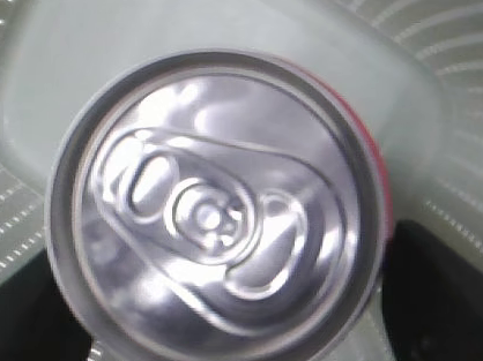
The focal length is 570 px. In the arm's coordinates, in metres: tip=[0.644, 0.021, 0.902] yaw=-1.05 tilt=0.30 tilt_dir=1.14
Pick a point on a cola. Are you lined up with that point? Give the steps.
Cola: at (216, 222)
Where the gripper would land: (242, 273)
Error right in the image ≈ 0.000 m
Error up in the image ≈ 0.018 m
Image right, in the arm's axes = (cos(yaw), sin(yaw)) = (cos(-1.05), sin(-1.05)) = (0.498, -0.867)
Image up, in the arm's axes = (-sin(yaw), cos(yaw)) = (0.867, 0.498)
Move = error right · image right + error up · image up = 0.000 · (0.498, -0.867) + 0.018 · (0.867, 0.498) = (0.016, 0.009) m
Target = tip + move = (0.644, 0.021) + (0.016, 0.009) = (0.660, 0.030) m
Length of the move = √(0.016² + 0.009²) = 0.018 m
Lined up (within 0.02 m)? 0.018 < 0.02, so yes
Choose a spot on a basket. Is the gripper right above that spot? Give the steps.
Basket: at (476, 129)
Where the gripper would land: (242, 273)
Error right in the image ≈ 0.069 m
Error up in the image ≈ 0.019 m
Image right, in the arm's axes = (cos(yaw), sin(yaw)) = (cos(-1.05), sin(-1.05)) = (0.498, -0.867)
Image up, in the arm's axes = (-sin(yaw), cos(yaw)) = (0.867, 0.498)
Move = error right · image right + error up · image up = 0.069 · (0.498, -0.867) + 0.019 · (0.867, 0.498) = (0.051, -0.050) m
Target = tip + move = (0.644, 0.021) + (0.051, -0.050) = (0.695, -0.029) m
Length of the move = √(0.051² + (-0.050)²) = 0.071 m
Lined up (within 0.02 m)? 0.071 ≥ 0.02, so no
